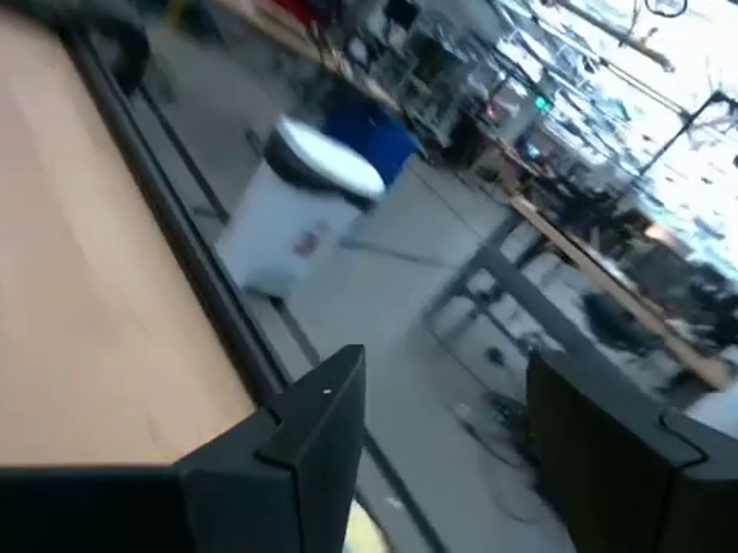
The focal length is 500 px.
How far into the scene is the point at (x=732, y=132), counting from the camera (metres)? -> 3.358 m.
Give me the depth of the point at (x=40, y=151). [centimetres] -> 37.2 cm.
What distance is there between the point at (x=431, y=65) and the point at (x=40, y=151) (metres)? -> 5.257 m.
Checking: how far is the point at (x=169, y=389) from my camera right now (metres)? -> 0.276 m.
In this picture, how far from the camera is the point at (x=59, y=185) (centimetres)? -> 35.6 cm.
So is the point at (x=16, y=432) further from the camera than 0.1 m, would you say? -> Yep.
